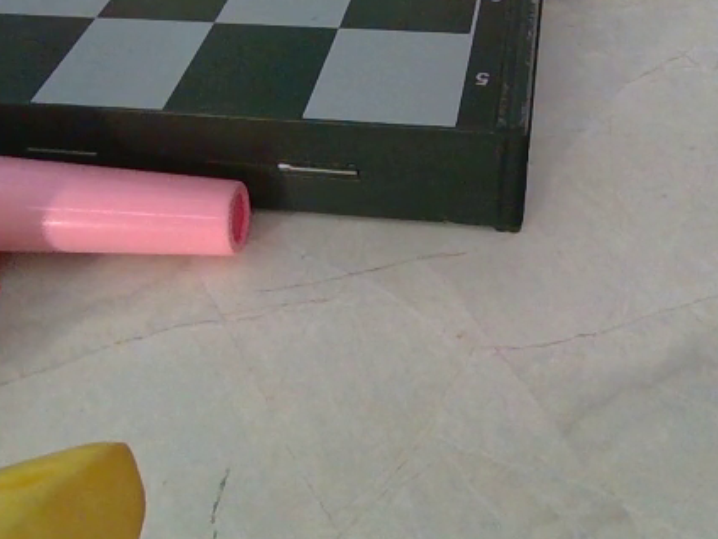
Is the gripper's horizontal pixel coordinate larger or smaller than the pink cylinder seen at (x=85, y=224)'s, when x is measured from the right edge of the camera image? smaller
Does the pink cylinder seen at (x=85, y=224) lie within pixel columns 0 to width / 2? yes
